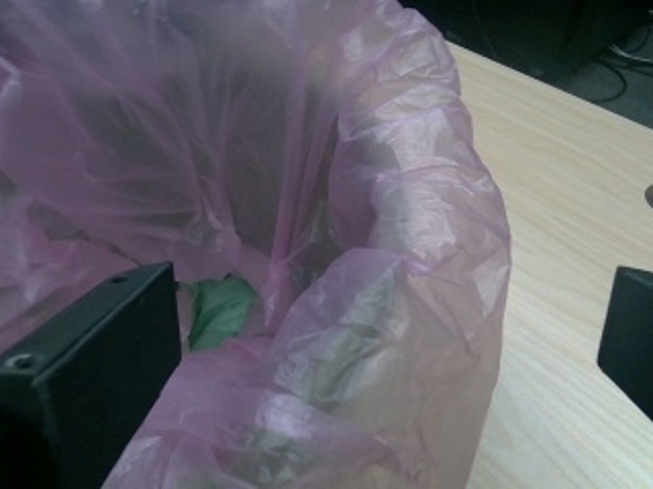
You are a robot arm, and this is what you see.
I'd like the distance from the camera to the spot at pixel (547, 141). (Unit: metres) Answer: 0.451
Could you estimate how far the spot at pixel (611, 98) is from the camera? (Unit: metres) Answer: 1.527
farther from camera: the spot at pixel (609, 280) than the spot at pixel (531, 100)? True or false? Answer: False.
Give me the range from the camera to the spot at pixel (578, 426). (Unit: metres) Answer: 0.274
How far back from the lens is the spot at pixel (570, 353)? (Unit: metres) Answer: 0.305
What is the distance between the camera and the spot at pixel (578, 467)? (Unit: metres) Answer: 0.260
